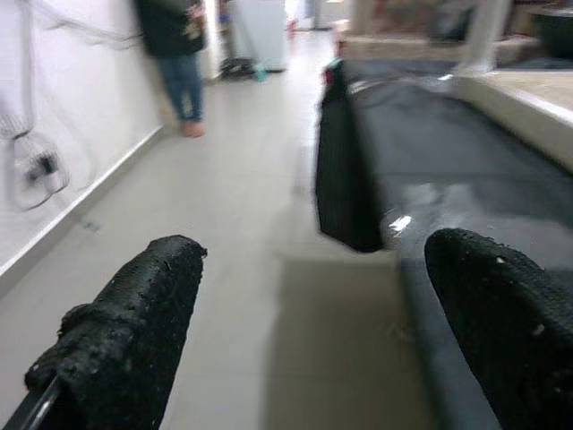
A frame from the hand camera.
Query: Can you tell me whether the surface at (x=344, y=383) or the surface at (x=403, y=138) is closer to the camera? Use a full sentence.
Result: Of the surface at (x=344, y=383) and the surface at (x=403, y=138), the shallower in depth is the surface at (x=403, y=138).
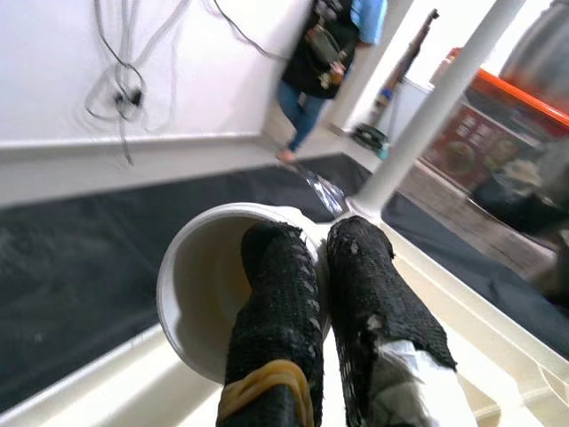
Query: Can you tell me whether the surface at (x=23, y=255) or the surface at (x=478, y=379) is closer to the camera? Use a full sentence.
Result: Of the surface at (x=23, y=255) and the surface at (x=478, y=379), the shallower in depth is the surface at (x=23, y=255).
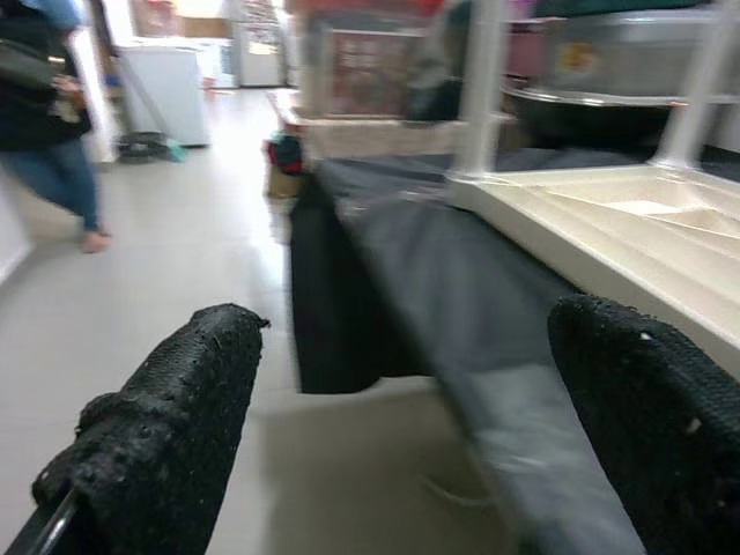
Query: Can you tell me whether the surface at (x=600, y=71) or the surface at (x=596, y=433) is closer to the camera? Use a full sentence.
Result: Of the surface at (x=600, y=71) and the surface at (x=596, y=433), the shallower in depth is the surface at (x=596, y=433).
